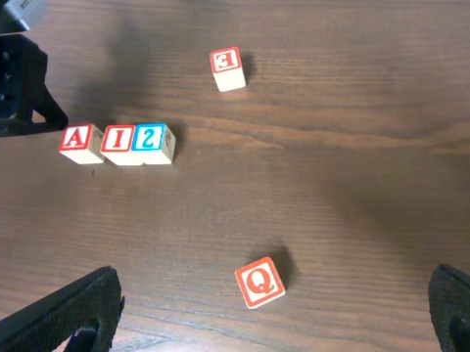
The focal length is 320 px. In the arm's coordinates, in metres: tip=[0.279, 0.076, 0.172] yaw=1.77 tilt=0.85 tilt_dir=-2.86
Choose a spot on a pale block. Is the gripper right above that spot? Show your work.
Pale block: at (226, 63)
Where the gripper would land: (292, 307)
Error right in the picture ≈ -0.060 m
Error up in the picture ≈ 0.230 m
Picture right, in the arm's axes = (cos(yaw), sin(yaw)) = (cos(1.77), sin(1.77)) = (-0.198, 0.980)
Picture up, in the arm's axes = (-sin(yaw), cos(yaw)) = (-0.980, -0.198)
Move = error right * picture right + error up * picture up = -0.060 * (-0.198, 0.980) + 0.230 * (-0.980, -0.198) = (-0.214, -0.104) m
New position = tip + move = (0.279, 0.076) + (-0.214, -0.104) = (0.065, -0.028) m
Distance to move = sqrt((-0.214)^2 + (-0.104)^2) = 0.238 m
Lined up (within 0.02 m)? 0.238 >= 0.02, so no
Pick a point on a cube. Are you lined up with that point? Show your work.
Cube: at (154, 138)
Where the gripper would land: (292, 307)
Error right in the picture ≈ -0.125 m
Error up in the picture ≈ 0.146 m
Picture right, in the arm's axes = (cos(yaw), sin(yaw)) = (cos(1.77), sin(1.77)) = (-0.198, 0.980)
Picture up, in the arm's axes = (-sin(yaw), cos(yaw)) = (-0.980, -0.198)
Move = error right * picture right + error up * picture up = -0.125 * (-0.198, 0.980) + 0.146 * (-0.980, -0.198) = (-0.118, -0.151) m
New position = tip + move = (0.279, 0.076) + (-0.118, -0.151) = (0.161, -0.075) m
Distance to move = sqrt((-0.118)^2 + (-0.151)^2) = 0.192 m
Lined up (within 0.02 m)? 0.192 >= 0.02, so no
